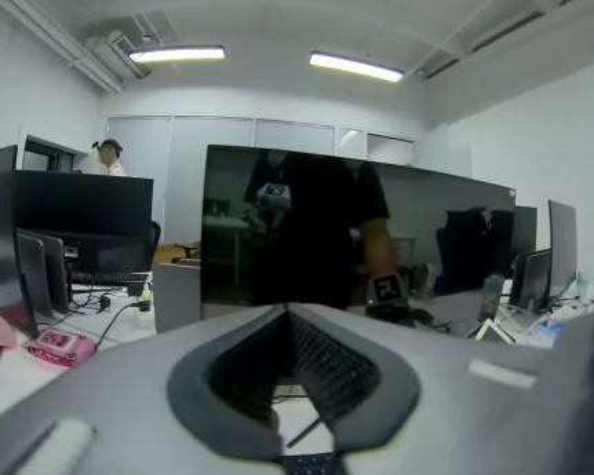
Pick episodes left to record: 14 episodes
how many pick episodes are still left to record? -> 14 episodes
Of point column 421, row 223 and point column 374, row 57, which one is farther from the camera? -> Point column 374, row 57.
Quick one: depth of the monitor at column 303, row 226? -> 0.28 m.
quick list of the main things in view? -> monitors, desks, keyboard, cables, ceiling lights, a person
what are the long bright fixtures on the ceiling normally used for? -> lighting the room
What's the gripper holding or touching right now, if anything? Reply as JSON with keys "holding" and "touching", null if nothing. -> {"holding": null, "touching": null}
